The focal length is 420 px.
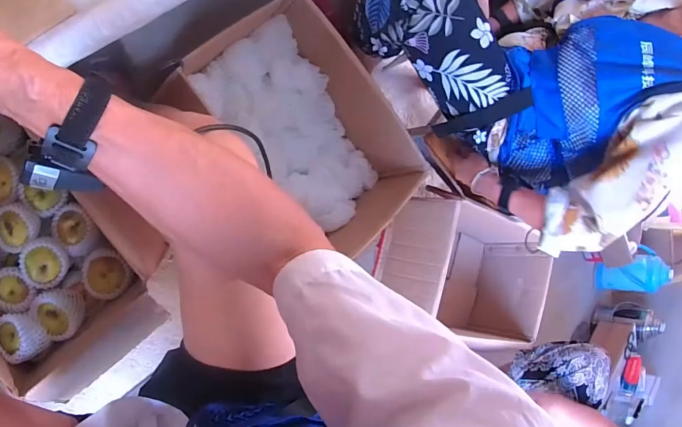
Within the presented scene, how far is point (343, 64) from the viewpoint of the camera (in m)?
0.714

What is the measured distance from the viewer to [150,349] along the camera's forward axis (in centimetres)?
73.0

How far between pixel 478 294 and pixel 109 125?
1097mm

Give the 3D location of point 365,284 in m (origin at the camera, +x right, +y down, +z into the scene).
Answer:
(0.017, 0.047, 0.281)

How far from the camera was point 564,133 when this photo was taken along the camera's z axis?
60.6 centimetres

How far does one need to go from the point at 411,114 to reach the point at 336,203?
42.5cm

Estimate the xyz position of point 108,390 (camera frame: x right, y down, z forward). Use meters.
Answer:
(-0.436, 0.364, 0.681)

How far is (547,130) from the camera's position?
640mm

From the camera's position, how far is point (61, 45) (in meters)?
0.314

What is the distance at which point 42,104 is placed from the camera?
197 mm

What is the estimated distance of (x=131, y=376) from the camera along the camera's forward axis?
704mm

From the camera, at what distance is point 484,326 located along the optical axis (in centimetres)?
108.5

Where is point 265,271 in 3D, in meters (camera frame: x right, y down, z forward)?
(-0.055, 0.044, 0.307)

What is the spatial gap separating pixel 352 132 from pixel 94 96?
0.636m

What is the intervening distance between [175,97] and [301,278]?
409 millimetres

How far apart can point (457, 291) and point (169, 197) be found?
3.271 ft

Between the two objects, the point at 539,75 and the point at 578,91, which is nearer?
the point at 578,91

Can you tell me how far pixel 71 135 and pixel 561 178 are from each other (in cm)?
73.8

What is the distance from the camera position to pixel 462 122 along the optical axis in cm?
73.0
